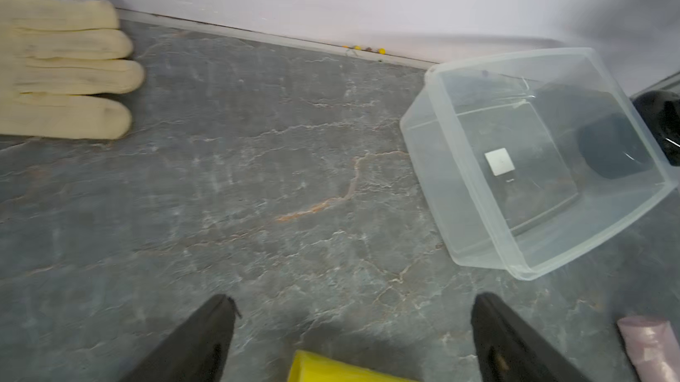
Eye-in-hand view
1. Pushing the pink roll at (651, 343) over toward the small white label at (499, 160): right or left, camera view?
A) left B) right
A
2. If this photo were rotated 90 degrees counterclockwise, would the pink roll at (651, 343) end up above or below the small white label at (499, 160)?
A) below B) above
B
